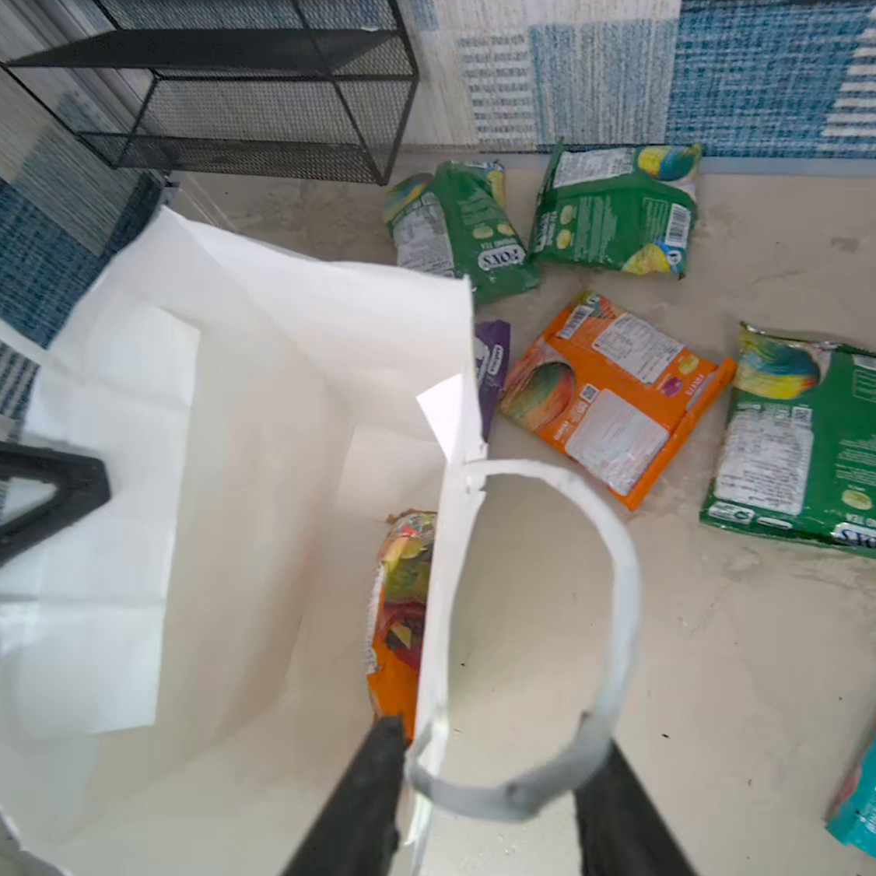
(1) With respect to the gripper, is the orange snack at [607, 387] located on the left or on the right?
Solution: Right.
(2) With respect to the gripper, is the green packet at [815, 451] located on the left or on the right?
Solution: Right.
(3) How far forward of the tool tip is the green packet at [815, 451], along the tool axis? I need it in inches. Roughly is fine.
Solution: ~11 in.
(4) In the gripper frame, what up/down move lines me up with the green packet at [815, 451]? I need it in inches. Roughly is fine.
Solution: Down: 3 in.
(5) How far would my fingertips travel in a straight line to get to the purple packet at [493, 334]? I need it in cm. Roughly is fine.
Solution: ~38 cm.
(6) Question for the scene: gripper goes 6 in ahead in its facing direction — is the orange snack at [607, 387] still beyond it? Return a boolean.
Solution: True
